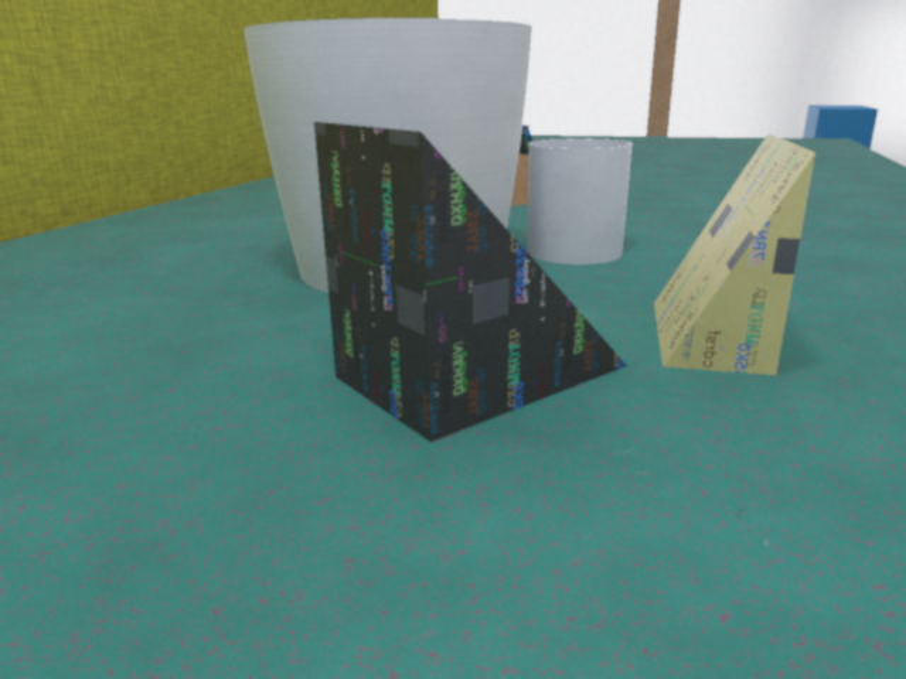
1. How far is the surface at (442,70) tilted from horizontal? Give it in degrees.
about 85°
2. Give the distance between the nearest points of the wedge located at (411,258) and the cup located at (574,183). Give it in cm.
about 13.3 centimetres
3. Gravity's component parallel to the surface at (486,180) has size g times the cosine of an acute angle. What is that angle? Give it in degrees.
about 8°
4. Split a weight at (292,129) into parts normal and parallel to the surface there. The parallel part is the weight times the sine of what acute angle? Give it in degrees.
about 84°
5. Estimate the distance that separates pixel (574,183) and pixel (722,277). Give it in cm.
about 19.0 centimetres
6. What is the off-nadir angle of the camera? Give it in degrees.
about 69°
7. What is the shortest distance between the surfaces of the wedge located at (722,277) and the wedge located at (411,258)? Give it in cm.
about 1.6 centimetres
